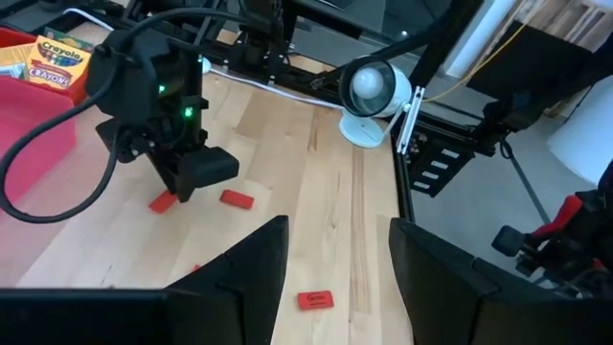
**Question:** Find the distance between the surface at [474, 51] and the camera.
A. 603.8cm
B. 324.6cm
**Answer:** B.

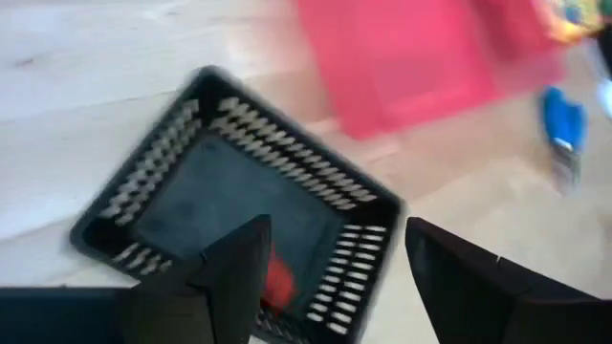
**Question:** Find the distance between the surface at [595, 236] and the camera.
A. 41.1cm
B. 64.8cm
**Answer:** A.

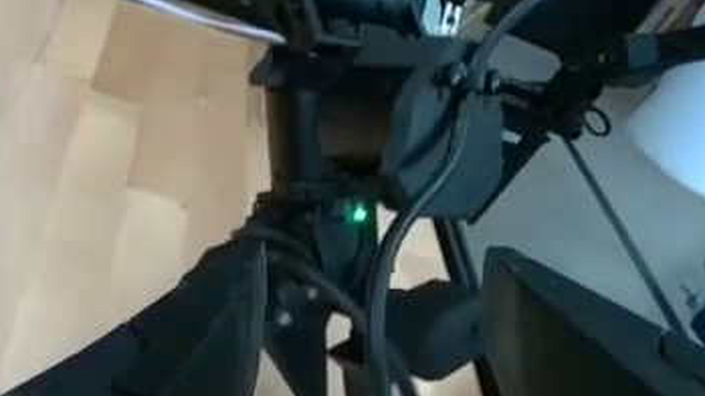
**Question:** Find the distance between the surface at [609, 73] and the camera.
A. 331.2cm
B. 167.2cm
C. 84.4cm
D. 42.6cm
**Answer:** C.

